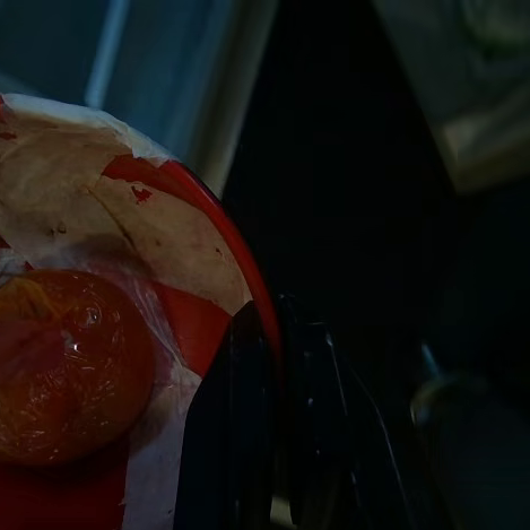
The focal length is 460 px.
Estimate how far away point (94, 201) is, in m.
0.131
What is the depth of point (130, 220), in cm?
13.3
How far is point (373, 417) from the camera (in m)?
0.071
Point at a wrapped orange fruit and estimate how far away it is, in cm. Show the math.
Location: (43, 362)
Opposite edges: (28, 273), (65, 461)
Span in pixels = √((65 - 28)² + (461 - 273)²) = 192 px
Actual span ≈ 5.4 cm
Distance = focal length · actual span / span in pixels = 460 · 5.4 / 192 = 12.9 cm
